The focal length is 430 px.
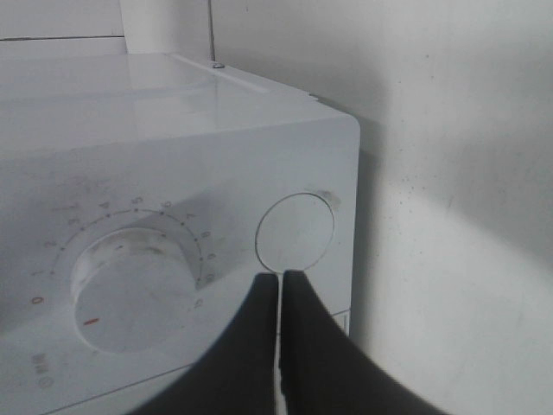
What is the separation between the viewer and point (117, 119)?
0.520 ft

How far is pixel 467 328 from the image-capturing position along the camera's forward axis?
158 mm

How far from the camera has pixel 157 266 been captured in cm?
13.3

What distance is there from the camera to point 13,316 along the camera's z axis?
13.6 centimetres

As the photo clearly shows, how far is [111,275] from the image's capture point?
0.128m

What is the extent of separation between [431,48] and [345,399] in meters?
0.129

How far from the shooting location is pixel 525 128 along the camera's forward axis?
125 mm

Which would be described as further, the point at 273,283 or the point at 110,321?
the point at 110,321

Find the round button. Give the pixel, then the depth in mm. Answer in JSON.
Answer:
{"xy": [295, 232], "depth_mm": 171}

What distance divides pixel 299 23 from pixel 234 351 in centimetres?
19.9

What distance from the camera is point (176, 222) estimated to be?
5.83 inches

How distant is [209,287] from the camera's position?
16.2 cm

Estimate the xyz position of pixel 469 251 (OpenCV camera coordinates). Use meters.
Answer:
(0.067, 0.021, 0.151)

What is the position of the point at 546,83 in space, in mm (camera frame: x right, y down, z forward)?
(73, -29, 118)

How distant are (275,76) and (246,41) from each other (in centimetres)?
5.2

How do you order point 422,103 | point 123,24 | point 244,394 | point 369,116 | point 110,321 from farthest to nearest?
point 123,24
point 369,116
point 422,103
point 110,321
point 244,394

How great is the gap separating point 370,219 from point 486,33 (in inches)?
3.74

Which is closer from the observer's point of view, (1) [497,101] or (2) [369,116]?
(1) [497,101]
